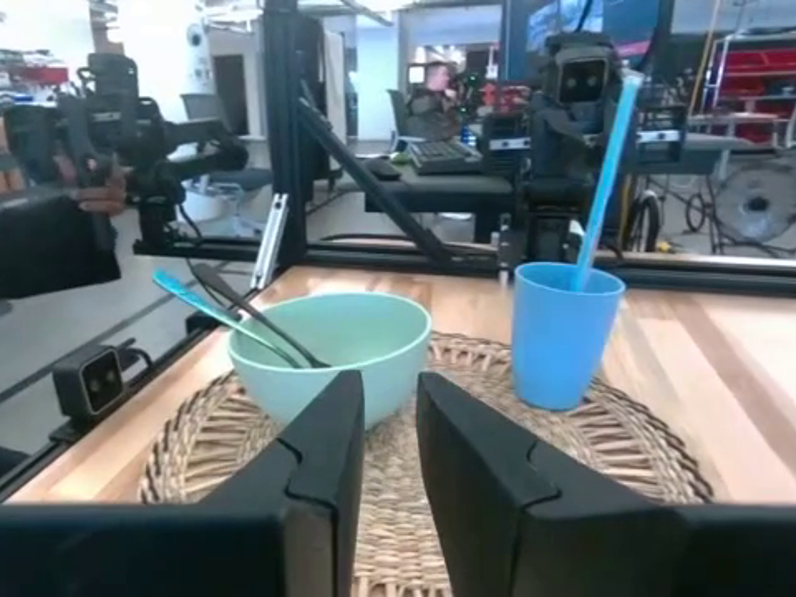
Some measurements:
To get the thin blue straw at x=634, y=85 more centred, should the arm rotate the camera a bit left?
no
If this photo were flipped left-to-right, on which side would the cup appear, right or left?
left
